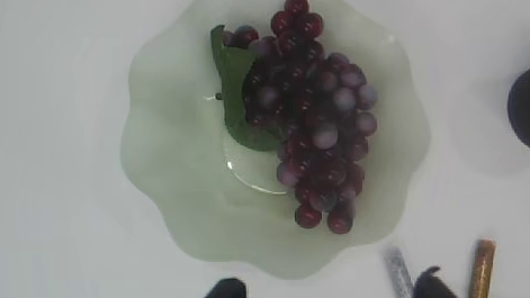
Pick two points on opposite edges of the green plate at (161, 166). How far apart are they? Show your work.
Real size ≈ 21.4 cm
Edge pixels: (130, 93), (425, 161)
Apparent size = √((425 - 130)² + (161 - 93)²) = 303 px
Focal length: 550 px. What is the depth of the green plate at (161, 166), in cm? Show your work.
Depth = focal length · real size / apparent size = 550 · 21.4 / 303 = 38.8 cm
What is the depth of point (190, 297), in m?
0.42
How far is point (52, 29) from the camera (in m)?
0.45
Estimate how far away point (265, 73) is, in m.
0.40
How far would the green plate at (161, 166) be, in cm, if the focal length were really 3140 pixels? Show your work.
Depth = focal length · real size / apparent size = 3140 · 21.4 / 303 = 221.8 cm
